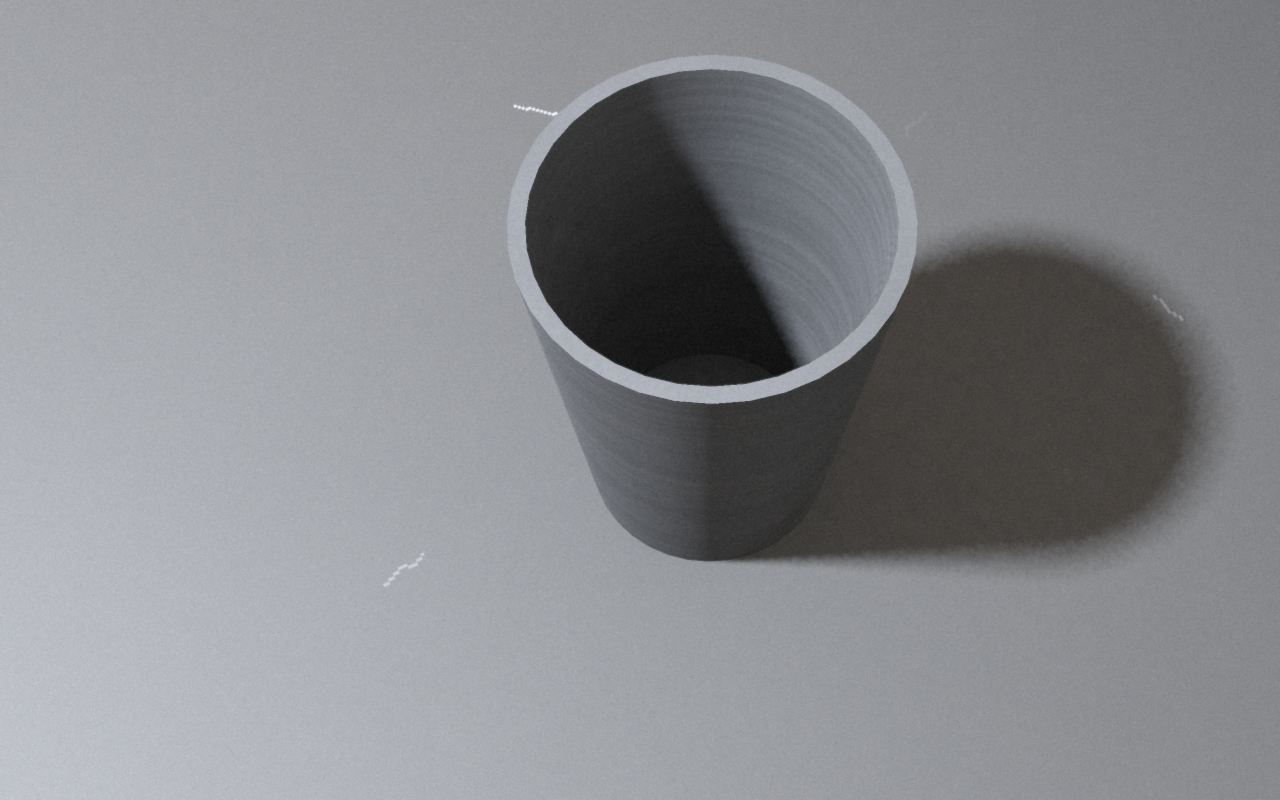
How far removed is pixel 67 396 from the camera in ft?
1.386

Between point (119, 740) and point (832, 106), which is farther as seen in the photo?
point (119, 740)

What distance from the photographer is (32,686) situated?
15.51 inches

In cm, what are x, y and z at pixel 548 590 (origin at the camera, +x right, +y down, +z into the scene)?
(-1.8, 3.7, 40.0)

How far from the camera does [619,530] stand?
0.406 meters

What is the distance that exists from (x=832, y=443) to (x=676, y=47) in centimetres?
12.8

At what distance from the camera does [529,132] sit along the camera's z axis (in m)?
0.450

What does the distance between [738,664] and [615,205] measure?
0.091 m

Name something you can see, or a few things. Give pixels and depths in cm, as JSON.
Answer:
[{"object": "cup", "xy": [711, 286], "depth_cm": 40.0}]

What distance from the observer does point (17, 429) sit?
419mm

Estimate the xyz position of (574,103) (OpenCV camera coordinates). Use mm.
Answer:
(-11, -50, 348)

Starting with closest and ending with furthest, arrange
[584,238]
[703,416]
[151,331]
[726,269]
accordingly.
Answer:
[703,416]
[584,238]
[726,269]
[151,331]

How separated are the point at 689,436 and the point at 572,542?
2.97 inches

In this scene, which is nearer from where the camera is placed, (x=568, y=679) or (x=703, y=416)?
(x=703, y=416)

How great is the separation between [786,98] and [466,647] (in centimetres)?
12.2

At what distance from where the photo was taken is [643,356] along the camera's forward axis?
0.412m

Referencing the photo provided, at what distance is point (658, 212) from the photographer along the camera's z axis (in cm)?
37.9

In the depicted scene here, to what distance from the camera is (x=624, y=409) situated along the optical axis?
333mm
